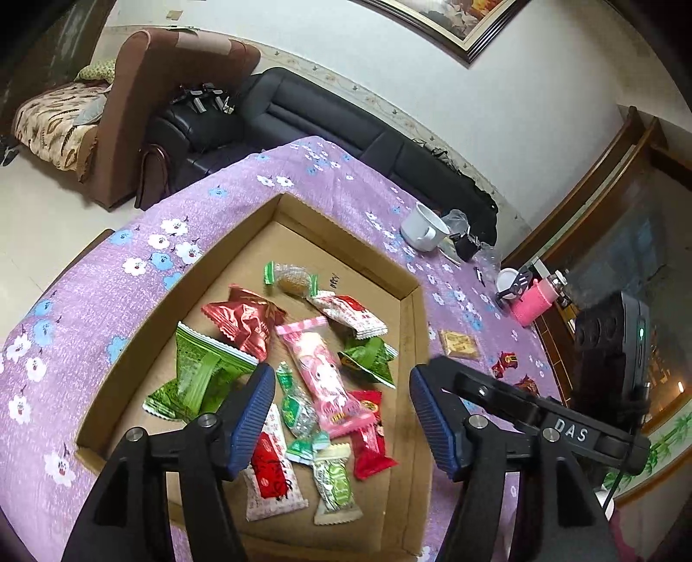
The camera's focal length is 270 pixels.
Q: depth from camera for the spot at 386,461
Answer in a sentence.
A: From the lens, the spot at 386,461 is about 16.4 cm away.
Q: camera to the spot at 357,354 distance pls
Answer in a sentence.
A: Looking through the camera, the spot at 357,354 is about 20.2 cm away.
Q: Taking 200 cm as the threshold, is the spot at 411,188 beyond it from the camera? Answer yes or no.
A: no
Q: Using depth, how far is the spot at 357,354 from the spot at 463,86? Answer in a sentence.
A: The actual distance between the spot at 357,354 and the spot at 463,86 is close to 184.7 cm.
